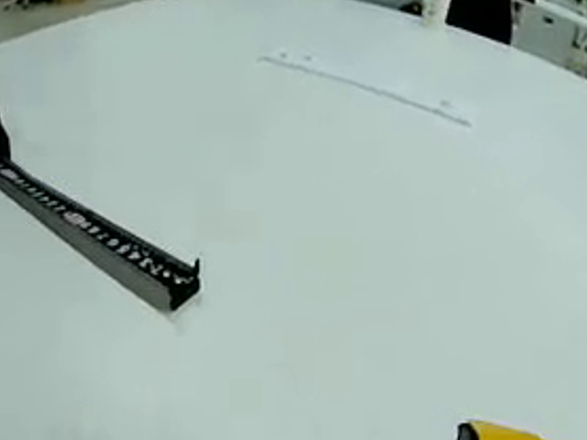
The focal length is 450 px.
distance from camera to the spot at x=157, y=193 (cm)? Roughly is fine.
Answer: 32
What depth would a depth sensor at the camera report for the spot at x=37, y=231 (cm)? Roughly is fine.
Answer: 27
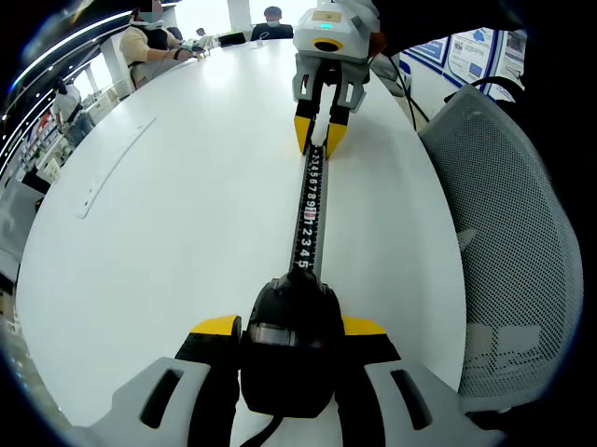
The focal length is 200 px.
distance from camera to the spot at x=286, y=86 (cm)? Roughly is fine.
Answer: 39
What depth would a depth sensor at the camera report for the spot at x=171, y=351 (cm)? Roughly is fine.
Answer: 13
